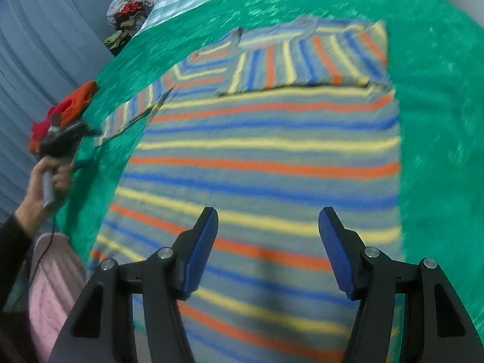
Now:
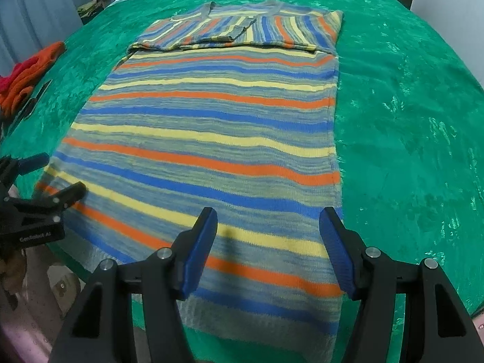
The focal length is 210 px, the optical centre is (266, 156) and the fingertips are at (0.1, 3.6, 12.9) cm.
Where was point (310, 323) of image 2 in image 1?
out of view
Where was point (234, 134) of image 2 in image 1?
[293, 219]
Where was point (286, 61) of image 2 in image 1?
[337, 105]
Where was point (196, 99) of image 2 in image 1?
[244, 171]
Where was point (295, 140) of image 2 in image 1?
[359, 224]
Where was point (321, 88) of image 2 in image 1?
[383, 145]
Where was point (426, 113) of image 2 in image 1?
out of view
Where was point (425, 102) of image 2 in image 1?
out of view
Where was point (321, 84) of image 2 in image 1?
[383, 138]
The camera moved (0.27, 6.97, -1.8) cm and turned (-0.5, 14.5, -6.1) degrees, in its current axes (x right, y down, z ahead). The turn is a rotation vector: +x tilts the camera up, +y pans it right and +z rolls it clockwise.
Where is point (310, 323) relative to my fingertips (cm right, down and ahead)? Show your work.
In image 1: out of view, so can't triangulate
Depth ≈ 10.3 cm
Right of the camera ≈ 2.9 cm
Down from the camera ≈ 11.0 cm
Offset = (right, down, depth) - fingertips = (2.9, 11.0, 10.3) - (0.1, 3.6, 12.9) = (2.8, 7.4, -2.6) cm
Between the fingers? no
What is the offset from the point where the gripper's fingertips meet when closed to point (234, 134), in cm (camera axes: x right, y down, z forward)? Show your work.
In image 1: (293, 219)
Lens distortion: small
Corrected for the turn = (293, 219) rotated by (0.5, -14.5, 6.1) degrees = (233, 217)
Parallax in y = 217 - 134 = 83 px
Pixels from centre = 217 - 156 = 61 px
Depth = (focal length * move down - pixels from centre * move ahead) / parallax = (210 * 6.97 - 61 * (-1.8)) / 83 = (1463.7 - (-109.8)) / 83 = 1573.5 / 83 = 19.0 cm
Right of the camera = (x - centre x) * depth / focal length = (234 - 266) * 19.0 / 210 = -2.9 cm
Down from the camera = (y - centre y) * depth / focal length = (134 - 156) * 19.0 / 210 = -2.0 cm
Offset = (right, down, depth) - fingertips = (-2.9, -2.0, 19.0) - (0.1, 3.6, 12.9) = (-3.0, -5.6, 6.1) cm
Between the fingers? no
